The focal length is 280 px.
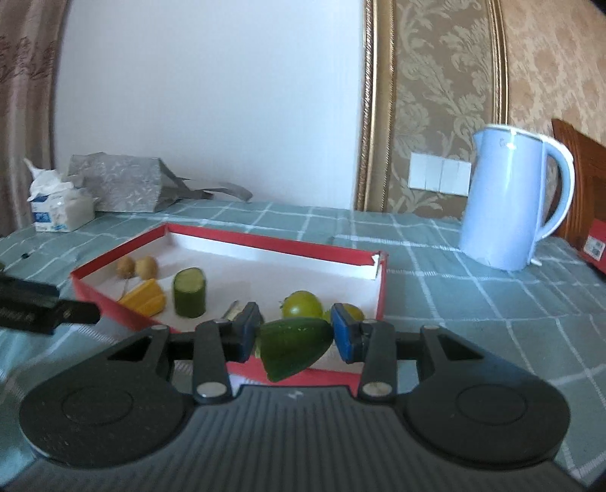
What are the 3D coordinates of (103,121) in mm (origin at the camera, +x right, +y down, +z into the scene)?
(-708, -442, 804)

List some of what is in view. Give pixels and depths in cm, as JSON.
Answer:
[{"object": "shallow red cardboard box", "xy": [242, 238], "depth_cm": 37.1}]

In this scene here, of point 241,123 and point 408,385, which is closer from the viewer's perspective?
point 408,385

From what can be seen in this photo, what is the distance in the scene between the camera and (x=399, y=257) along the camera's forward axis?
0.406 m

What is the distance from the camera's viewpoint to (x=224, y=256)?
37.6 cm

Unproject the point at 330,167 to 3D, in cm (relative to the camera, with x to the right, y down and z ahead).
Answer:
(10.1, -20.2, 76.2)

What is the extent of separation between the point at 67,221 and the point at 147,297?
373 mm

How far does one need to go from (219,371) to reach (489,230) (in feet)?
1.533

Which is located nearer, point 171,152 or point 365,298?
point 365,298

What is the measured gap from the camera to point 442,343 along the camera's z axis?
77 millimetres

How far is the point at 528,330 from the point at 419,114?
552 mm

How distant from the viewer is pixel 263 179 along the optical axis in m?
0.802

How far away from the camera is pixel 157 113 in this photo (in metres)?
0.774

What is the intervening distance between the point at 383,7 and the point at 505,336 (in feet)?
2.416

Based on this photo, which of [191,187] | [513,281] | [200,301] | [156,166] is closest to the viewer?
[200,301]

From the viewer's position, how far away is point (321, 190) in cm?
78.9

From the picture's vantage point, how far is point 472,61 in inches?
20.27

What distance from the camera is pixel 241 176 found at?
809 mm
